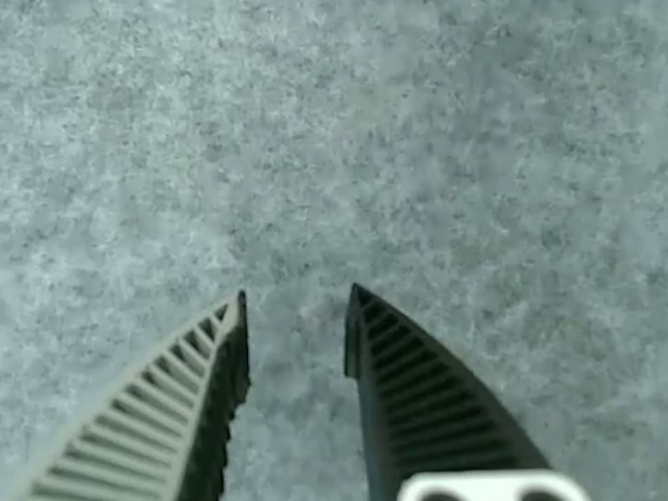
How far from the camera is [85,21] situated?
0.135 meters

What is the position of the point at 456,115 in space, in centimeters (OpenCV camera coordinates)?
(2.8, -3.1, 14.3)

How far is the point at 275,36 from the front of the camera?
0.139 metres

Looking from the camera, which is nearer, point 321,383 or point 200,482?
point 200,482

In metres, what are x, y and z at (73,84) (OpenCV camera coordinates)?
(-0.057, -0.036, 0.134)

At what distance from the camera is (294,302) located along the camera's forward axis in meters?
0.136

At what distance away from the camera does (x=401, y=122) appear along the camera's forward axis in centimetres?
14.2

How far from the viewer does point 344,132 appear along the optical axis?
5.50 inches

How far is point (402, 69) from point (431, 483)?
9.6cm

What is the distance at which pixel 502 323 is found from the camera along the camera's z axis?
0.145m

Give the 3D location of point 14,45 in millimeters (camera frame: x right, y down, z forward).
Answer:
(-70, -45, 133)

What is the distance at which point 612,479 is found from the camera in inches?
5.91

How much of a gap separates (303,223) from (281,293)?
0.016 meters

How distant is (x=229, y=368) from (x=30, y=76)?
80 millimetres

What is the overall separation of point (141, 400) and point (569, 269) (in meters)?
0.101

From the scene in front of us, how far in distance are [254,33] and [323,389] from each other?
8.0cm

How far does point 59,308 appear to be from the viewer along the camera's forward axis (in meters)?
0.130

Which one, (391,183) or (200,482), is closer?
(200,482)

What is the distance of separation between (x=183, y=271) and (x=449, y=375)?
62 millimetres

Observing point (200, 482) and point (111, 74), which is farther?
point (111, 74)

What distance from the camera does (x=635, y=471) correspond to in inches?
5.96
